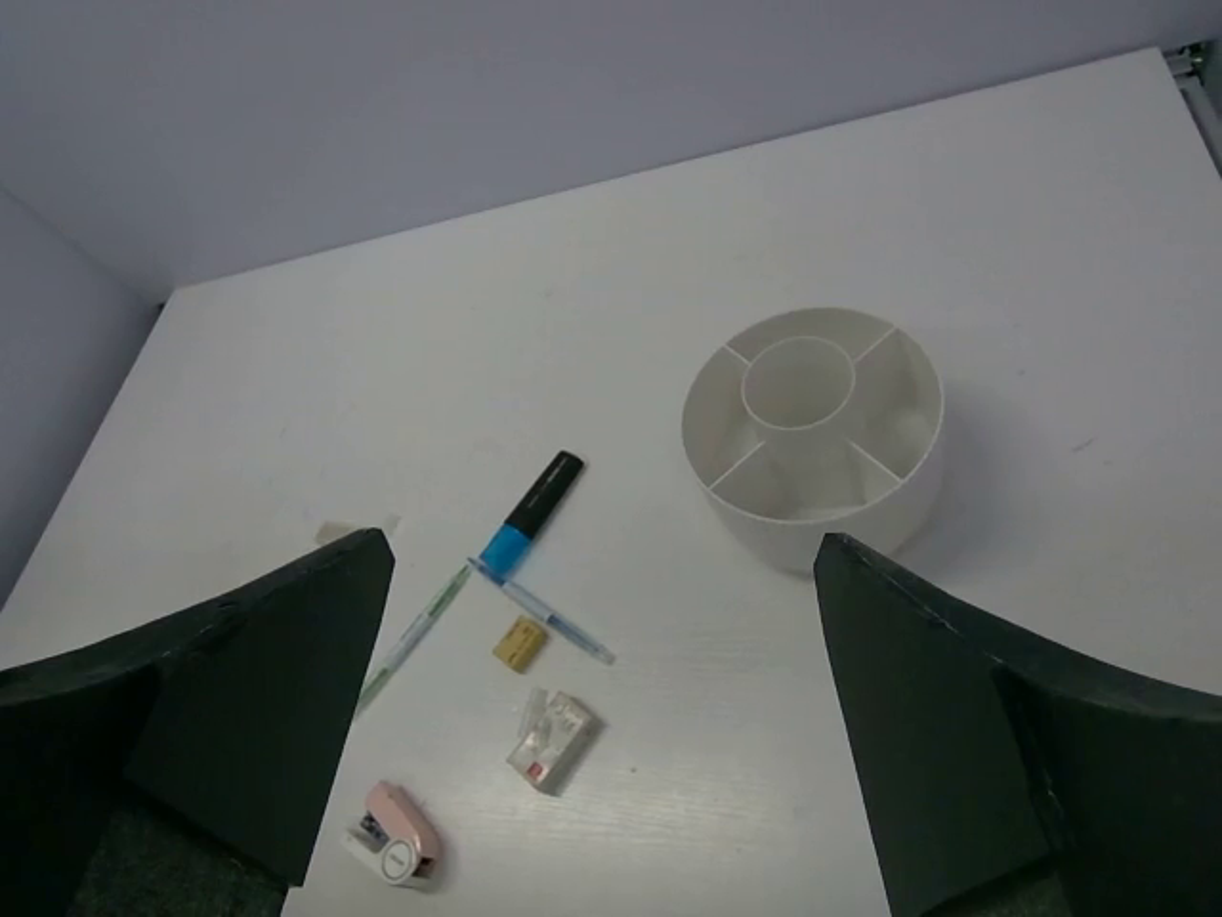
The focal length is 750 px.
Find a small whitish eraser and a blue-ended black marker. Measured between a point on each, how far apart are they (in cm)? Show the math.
Small whitish eraser: pixel (558, 740), depth: about 46.1 cm
Blue-ended black marker: pixel (516, 535), depth: about 55.1 cm
Gap in the image plane: about 12.3 cm
Depth gap = 55.1 - 46.1 = 9.0 cm
Total distance = sqrt(gap in the image plane^2 + depth gap^2) = sqrt(12.3^2 + 9.0^2) = 15.2 cm
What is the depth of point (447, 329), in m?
0.724
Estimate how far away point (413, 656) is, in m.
0.547
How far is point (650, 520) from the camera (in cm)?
53.4
